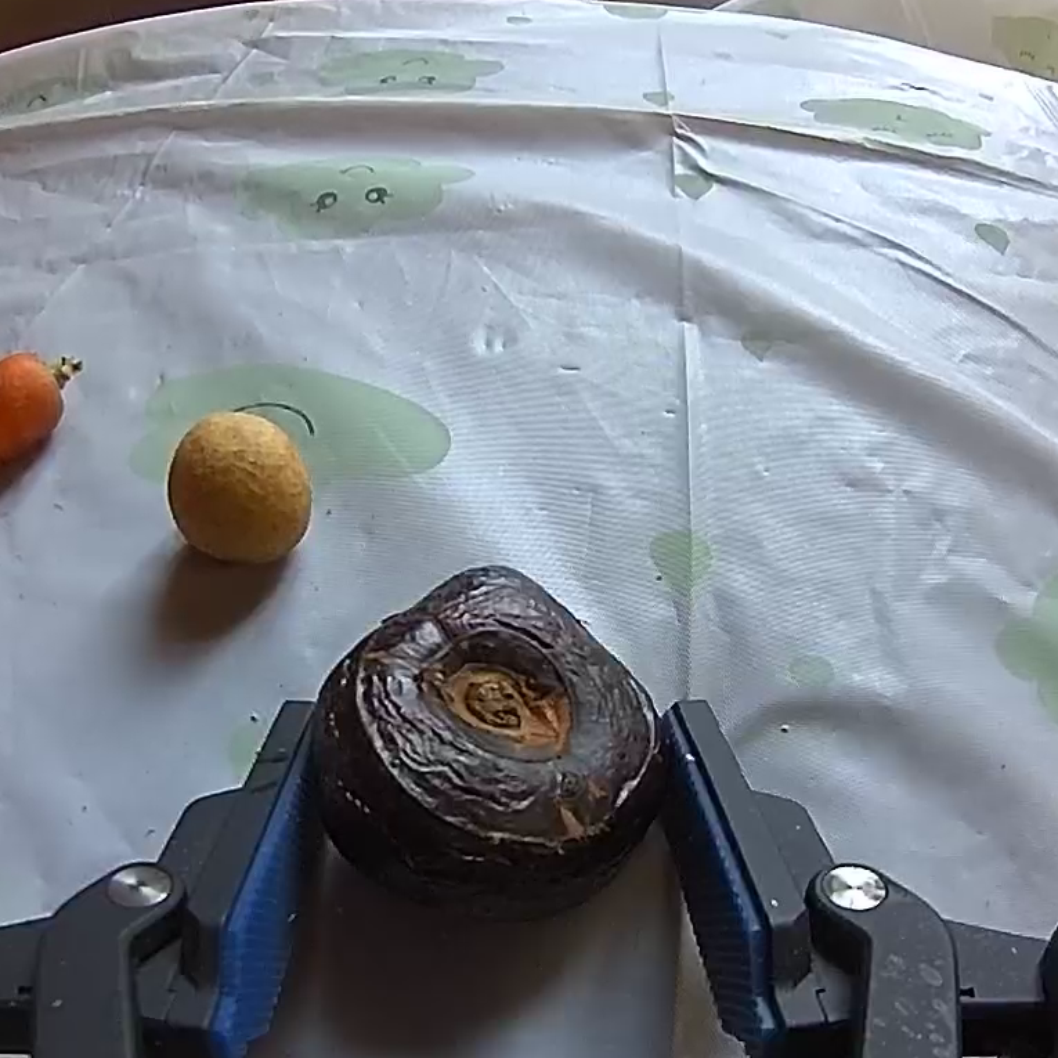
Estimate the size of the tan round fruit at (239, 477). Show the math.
Physical size ≈ 2.6 cm
Edge pixels: (239, 411), (239, 564)
Apparent size = 564 − 411 = 153 px
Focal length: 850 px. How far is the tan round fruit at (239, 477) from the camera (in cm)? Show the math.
Distance from the camera = focal length × physical size / apparent size = 850 × 2.6 / 153 = 14.4 cm
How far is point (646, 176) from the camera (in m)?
0.23
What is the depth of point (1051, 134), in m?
0.26
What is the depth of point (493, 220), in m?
0.21
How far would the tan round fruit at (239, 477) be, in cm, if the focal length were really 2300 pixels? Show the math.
Distance from the camera = focal length × physical size / apparent size = 2300 × 2.6 / 153 = 39.1 cm
